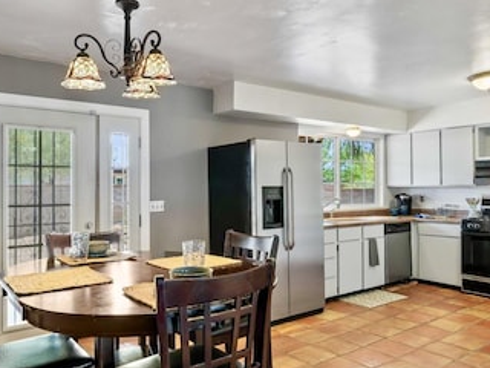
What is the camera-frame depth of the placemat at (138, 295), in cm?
174.3
